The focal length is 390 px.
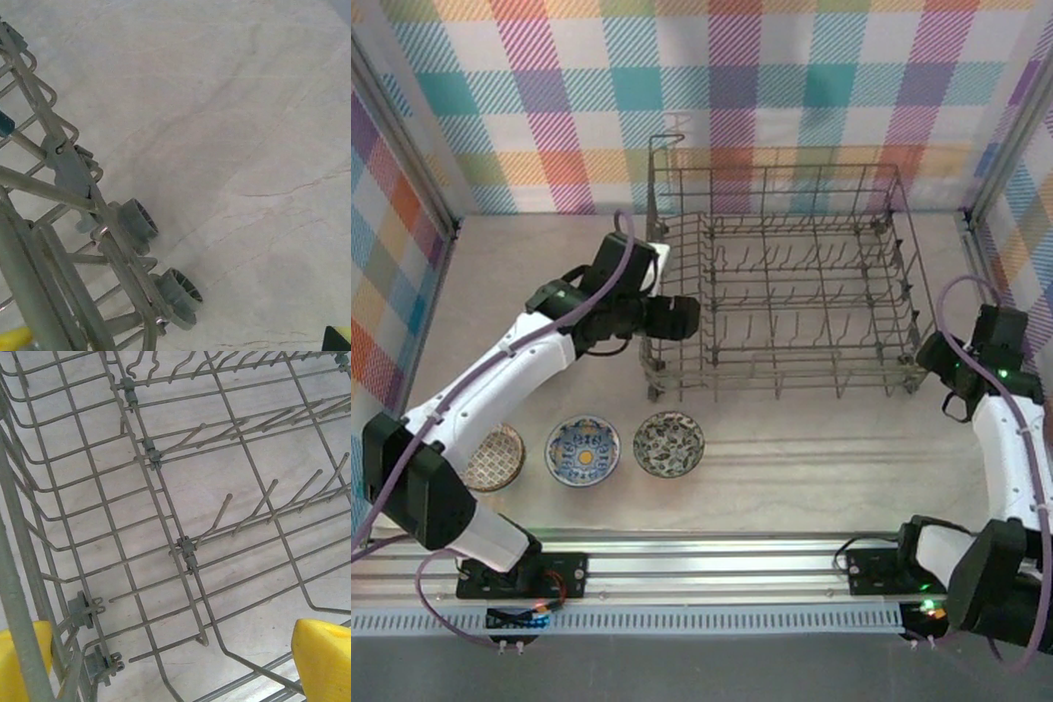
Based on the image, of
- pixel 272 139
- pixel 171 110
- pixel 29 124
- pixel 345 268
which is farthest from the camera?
pixel 29 124

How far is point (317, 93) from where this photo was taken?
0.766ft

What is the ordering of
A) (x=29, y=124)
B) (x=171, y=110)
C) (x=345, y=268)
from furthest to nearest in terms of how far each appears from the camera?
(x=29, y=124) → (x=171, y=110) → (x=345, y=268)

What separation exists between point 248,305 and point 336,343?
0.136 meters

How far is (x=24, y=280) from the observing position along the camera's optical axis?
0.071 metres

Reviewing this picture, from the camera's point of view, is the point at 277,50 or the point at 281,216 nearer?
the point at 281,216

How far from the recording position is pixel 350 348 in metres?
0.076

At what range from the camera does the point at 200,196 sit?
23.6 cm

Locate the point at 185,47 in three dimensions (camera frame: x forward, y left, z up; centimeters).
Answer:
(26.5, -0.6, 8.5)

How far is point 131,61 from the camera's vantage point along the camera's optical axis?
0.273m

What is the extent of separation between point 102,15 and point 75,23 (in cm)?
2.1

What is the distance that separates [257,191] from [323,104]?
65 millimetres

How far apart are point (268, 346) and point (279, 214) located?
7.3cm

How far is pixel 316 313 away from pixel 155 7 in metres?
0.224

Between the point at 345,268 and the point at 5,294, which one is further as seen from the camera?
the point at 5,294

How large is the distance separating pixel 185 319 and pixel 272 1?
20.4 cm

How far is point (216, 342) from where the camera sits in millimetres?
213

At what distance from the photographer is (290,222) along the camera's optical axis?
0.718ft

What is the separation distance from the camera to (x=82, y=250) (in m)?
0.242

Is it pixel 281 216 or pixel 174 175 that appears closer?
pixel 281 216

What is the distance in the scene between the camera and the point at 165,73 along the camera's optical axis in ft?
0.864

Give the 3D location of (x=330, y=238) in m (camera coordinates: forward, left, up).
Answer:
(0.211, -0.086, -0.035)

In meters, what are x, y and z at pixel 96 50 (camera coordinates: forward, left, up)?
(0.282, 0.056, 0.089)
